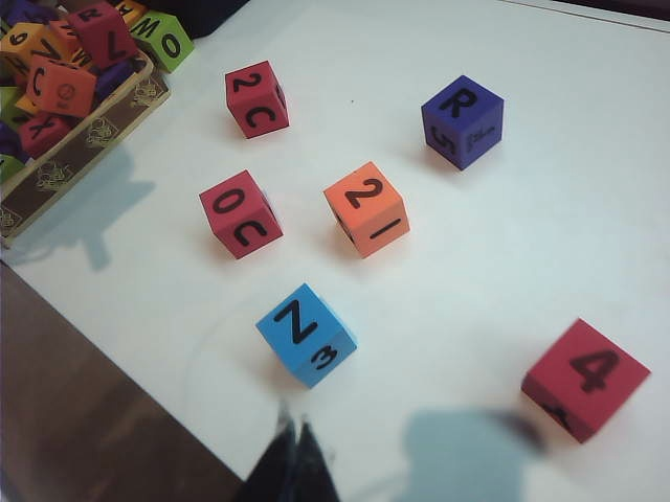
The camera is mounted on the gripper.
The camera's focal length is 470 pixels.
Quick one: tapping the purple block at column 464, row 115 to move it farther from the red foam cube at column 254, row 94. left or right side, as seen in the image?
left
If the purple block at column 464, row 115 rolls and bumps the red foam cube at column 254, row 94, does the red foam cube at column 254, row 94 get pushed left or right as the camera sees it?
left
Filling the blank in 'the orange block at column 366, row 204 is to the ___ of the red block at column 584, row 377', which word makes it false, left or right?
right
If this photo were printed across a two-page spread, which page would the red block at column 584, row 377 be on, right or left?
right
